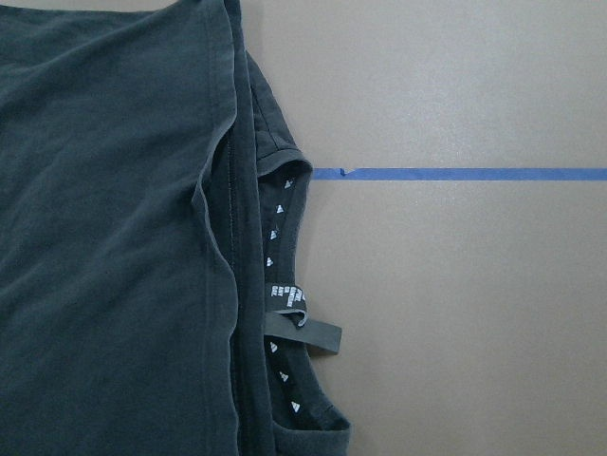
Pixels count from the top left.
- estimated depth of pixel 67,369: 28 centimetres
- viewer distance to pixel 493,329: 28 centimetres
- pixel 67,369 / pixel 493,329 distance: 27 centimetres
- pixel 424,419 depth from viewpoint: 26 centimetres
